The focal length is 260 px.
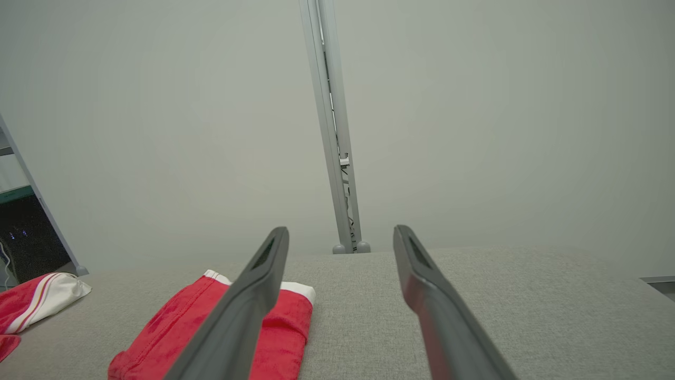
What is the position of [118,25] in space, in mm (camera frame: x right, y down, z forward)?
(-553, -418, 631)

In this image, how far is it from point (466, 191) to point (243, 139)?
59.8 cm

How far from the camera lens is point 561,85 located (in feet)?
1.820

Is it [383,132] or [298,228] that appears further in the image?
[298,228]

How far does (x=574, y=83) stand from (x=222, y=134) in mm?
842

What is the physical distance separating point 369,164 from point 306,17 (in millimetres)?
376

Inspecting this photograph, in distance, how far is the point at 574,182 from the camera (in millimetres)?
611

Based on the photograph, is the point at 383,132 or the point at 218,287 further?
the point at 383,132

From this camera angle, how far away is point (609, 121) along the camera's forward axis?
0.558 metres

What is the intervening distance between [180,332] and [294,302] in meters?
0.111

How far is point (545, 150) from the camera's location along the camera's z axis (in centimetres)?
60.1

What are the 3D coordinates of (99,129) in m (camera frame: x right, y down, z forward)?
(-0.680, -0.174, 0.723)

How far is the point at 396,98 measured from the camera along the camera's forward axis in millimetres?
621

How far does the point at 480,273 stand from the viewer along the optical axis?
348 millimetres

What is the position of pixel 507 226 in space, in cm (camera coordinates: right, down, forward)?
(44.6, 9.5, 67.4)

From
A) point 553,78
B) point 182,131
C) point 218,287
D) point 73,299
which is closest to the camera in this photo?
point 218,287

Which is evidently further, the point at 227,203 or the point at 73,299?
the point at 227,203

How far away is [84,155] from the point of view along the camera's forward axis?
2.483 feet

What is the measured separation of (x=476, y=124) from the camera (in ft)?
2.000

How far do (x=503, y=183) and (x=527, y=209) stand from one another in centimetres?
9.5

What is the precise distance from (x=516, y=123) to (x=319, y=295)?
585 mm

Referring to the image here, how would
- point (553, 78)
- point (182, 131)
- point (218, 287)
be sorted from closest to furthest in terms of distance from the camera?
point (218, 287) < point (553, 78) < point (182, 131)

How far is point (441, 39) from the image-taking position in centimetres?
56.8
